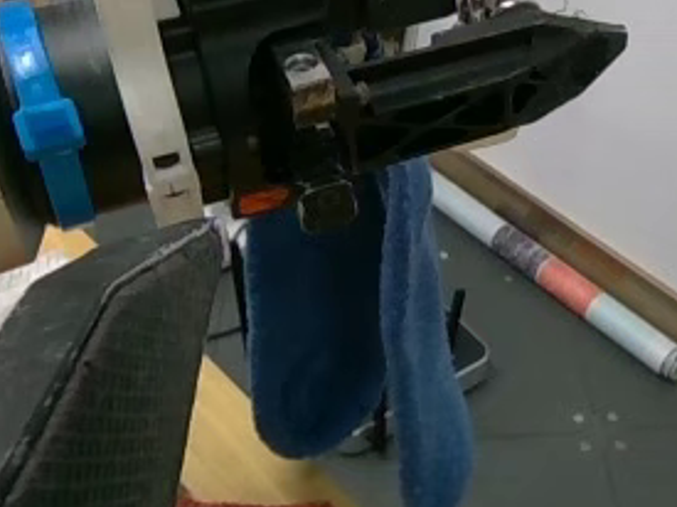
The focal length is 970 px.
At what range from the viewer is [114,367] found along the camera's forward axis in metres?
0.079

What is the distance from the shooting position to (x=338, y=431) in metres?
0.391

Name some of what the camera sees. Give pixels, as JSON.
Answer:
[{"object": "blue sock", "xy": [353, 318]}]

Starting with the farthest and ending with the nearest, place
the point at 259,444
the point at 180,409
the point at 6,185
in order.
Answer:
the point at 259,444 → the point at 6,185 → the point at 180,409

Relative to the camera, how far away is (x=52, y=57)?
0.689 feet

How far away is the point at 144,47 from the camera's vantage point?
7.74 inches

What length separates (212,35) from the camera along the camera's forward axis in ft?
0.679

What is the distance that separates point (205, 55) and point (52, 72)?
3.2cm

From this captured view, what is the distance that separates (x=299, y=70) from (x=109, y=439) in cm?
14.0

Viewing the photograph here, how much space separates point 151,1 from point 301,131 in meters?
0.041

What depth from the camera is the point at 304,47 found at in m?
0.213

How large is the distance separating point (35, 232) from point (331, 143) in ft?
0.230

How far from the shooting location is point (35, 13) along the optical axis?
222mm

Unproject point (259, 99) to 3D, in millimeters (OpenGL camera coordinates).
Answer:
(-17, 35, -217)

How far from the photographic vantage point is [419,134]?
0.223m

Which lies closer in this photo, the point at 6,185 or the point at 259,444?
the point at 6,185

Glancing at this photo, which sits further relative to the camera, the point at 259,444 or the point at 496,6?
the point at 259,444

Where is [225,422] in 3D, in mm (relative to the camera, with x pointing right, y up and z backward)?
(-47, -70, -430)
